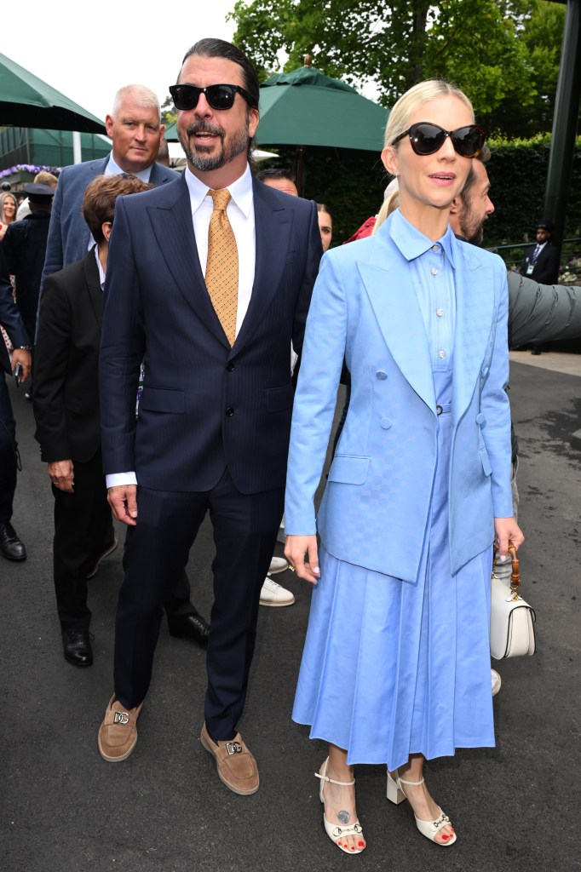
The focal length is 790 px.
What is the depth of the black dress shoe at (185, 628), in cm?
386.5
